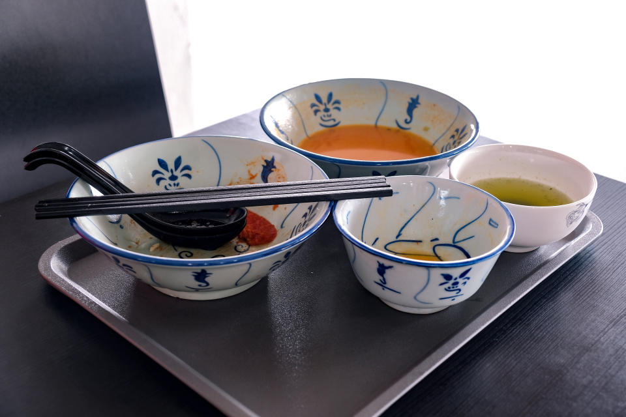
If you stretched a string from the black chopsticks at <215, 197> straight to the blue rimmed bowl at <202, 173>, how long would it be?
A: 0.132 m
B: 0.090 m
B
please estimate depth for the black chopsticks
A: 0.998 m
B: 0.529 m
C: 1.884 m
B
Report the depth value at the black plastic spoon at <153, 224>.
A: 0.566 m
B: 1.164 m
A
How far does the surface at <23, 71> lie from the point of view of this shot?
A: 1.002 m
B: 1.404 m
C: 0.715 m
C
